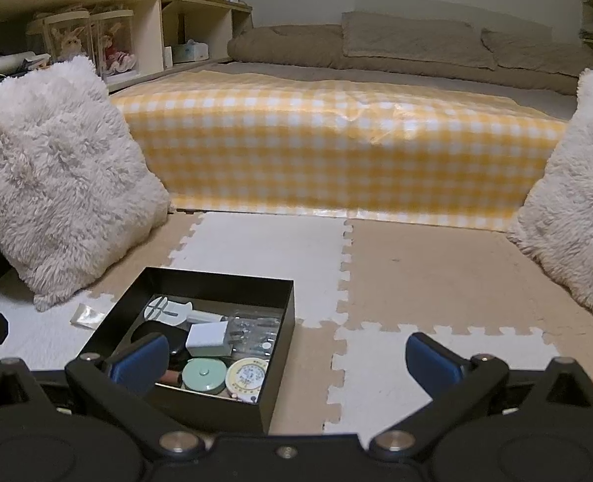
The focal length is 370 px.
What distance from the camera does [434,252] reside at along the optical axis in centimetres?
59.0

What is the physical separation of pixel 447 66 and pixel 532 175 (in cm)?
109.7

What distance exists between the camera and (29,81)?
0.45 m

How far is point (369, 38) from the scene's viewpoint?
1.50 metres

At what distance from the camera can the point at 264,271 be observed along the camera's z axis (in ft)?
1.82

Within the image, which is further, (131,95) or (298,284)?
(131,95)

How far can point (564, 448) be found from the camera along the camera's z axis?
0.144 feet

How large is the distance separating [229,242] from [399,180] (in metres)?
0.32

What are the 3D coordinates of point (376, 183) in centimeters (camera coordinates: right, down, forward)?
(14.5, -10.3, 64.7)

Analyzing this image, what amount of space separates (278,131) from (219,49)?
124.5 centimetres

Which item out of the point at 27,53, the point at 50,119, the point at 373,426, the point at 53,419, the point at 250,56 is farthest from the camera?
the point at 250,56

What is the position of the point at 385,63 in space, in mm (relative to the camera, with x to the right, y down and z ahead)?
(397, -784, 1462)

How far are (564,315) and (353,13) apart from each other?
5.794 ft

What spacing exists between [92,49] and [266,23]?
1.29m

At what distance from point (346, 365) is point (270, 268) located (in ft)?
0.71

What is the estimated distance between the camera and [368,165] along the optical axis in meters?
0.62

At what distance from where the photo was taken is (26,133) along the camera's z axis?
0.42m

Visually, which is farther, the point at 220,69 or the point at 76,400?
the point at 220,69

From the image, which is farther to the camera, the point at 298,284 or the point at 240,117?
the point at 240,117

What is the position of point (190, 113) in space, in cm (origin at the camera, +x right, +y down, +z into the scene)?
(-19.0, -23.1, 62.0)

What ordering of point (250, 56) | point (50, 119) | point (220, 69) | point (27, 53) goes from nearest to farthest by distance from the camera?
1. point (50, 119)
2. point (27, 53)
3. point (220, 69)
4. point (250, 56)

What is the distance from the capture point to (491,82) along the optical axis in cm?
140.1

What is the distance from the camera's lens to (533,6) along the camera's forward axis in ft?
4.72
